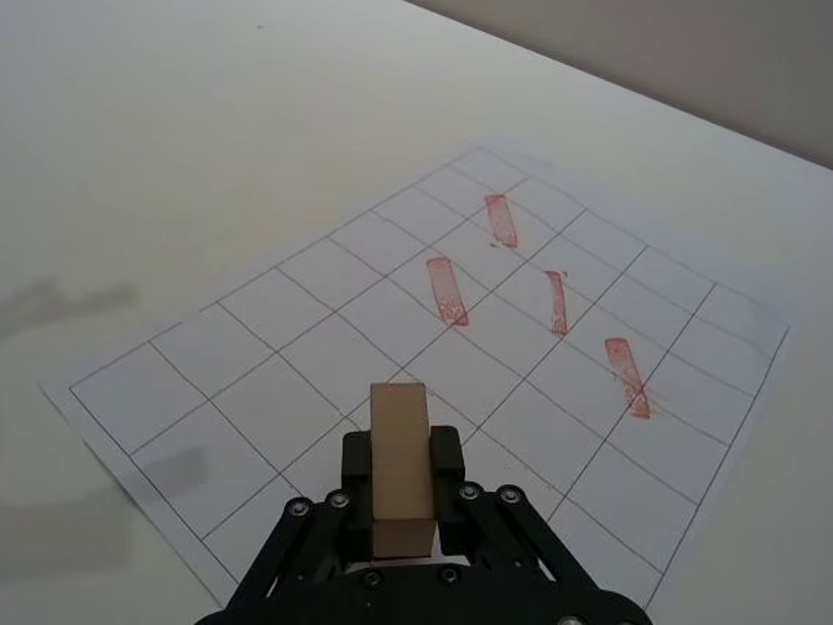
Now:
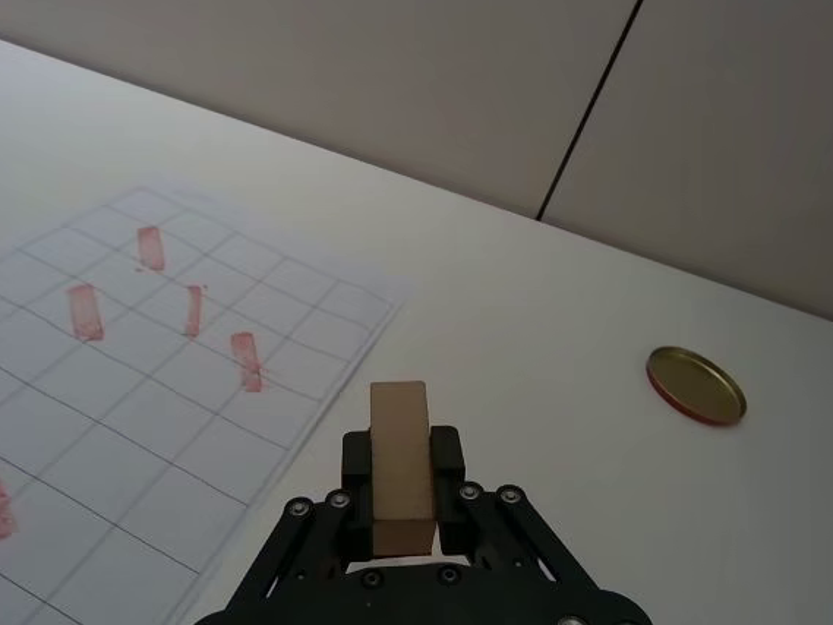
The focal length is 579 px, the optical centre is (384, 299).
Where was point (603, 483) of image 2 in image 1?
out of view
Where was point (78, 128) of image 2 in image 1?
[406, 73]
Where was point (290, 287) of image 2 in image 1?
[661, 286]
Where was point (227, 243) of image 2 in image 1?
[581, 222]
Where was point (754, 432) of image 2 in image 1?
out of view
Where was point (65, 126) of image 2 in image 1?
[393, 71]
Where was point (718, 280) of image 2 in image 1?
out of view
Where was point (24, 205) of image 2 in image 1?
[369, 159]
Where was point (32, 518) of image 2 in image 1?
hidden
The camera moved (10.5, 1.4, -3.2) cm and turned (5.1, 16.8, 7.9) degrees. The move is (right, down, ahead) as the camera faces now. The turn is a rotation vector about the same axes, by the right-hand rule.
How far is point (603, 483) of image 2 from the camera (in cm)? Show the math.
Match in image 1: out of view, so can't triangulate
Depth by eye ≈ 29.2 cm
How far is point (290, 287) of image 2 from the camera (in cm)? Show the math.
Match in image 1: (661, 286)
Lens distortion: small
With the camera's turn undone = (661, 286) rotated by (-5.1, -16.8, -7.9) degrees = (473, 313)
Shift in x = 473 - 290 = 183 px
Pixels from centre = 473 - 384 = 89 px
Depth = (focal length · move right - pixels from centre · move ahead) / shift = (579 · 10.5 - 89 · (-3.2)) / 183 = (6079.5 - (-284.8)) / 183 = 6364.3 / 183 = 34.8 cm
